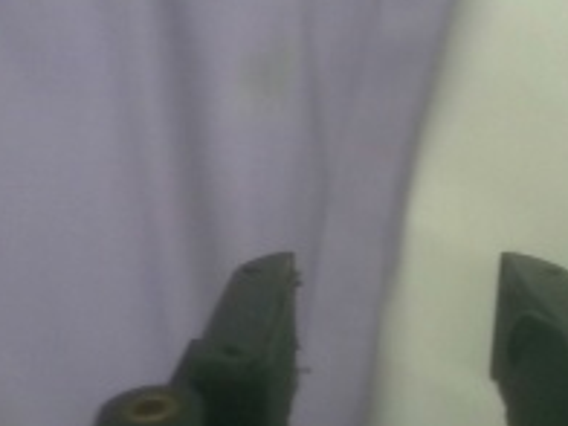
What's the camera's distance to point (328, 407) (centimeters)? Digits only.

15.5

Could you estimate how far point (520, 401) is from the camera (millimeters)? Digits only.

85

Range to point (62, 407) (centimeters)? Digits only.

17.8

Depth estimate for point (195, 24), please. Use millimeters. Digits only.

204

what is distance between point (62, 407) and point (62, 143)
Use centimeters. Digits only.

8.0

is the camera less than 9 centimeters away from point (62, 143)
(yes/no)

no

